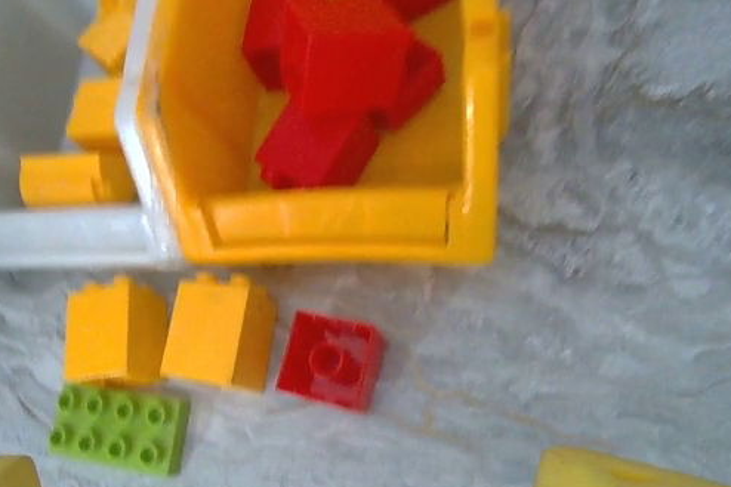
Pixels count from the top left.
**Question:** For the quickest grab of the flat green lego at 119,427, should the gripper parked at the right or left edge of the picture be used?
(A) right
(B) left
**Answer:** (B) left

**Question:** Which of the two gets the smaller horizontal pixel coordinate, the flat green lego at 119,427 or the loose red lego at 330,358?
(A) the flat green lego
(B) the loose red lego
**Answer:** (A) the flat green lego

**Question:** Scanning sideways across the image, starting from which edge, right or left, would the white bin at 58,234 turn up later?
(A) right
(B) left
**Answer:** (A) right

